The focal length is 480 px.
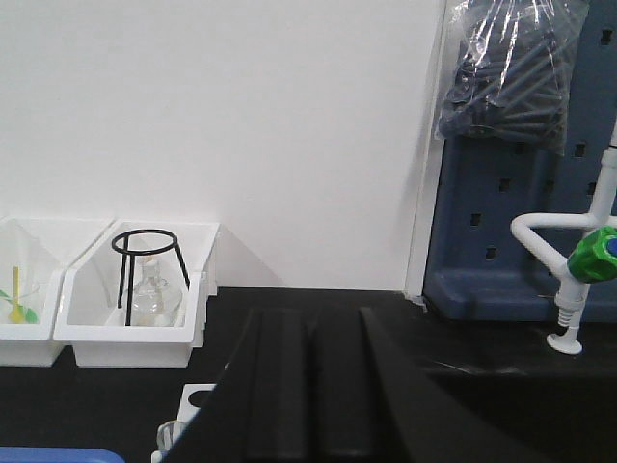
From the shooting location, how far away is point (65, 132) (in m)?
0.687

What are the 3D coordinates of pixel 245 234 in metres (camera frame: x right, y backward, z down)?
(-0.096, -0.754, 0.028)

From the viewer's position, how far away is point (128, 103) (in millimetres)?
679

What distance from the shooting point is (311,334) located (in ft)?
0.332

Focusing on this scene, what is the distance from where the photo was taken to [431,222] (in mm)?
746

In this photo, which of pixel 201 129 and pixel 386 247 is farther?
pixel 386 247

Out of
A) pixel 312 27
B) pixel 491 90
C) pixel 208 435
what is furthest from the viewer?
pixel 312 27

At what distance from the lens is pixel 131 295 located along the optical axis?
589 mm

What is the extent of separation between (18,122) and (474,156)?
2.144ft

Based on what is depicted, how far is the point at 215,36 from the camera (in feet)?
2.149

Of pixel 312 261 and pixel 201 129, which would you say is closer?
pixel 201 129

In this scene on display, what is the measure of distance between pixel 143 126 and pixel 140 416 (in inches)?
15.42

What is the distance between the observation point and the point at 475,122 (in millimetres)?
611

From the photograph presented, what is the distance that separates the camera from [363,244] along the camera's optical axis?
2.527 ft

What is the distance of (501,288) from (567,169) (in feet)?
0.663

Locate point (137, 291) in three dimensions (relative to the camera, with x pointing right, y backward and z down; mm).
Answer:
(-219, -624, 97)

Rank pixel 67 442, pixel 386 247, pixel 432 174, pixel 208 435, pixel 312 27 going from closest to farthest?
pixel 208 435
pixel 67 442
pixel 312 27
pixel 432 174
pixel 386 247

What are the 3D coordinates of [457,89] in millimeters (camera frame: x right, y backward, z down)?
(196, -617, -166)

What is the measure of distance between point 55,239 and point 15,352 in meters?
0.214

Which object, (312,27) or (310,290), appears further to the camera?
(310,290)

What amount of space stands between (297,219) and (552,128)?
37.7 cm

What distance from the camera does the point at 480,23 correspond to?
61.4 centimetres

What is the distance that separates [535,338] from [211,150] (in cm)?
54.0
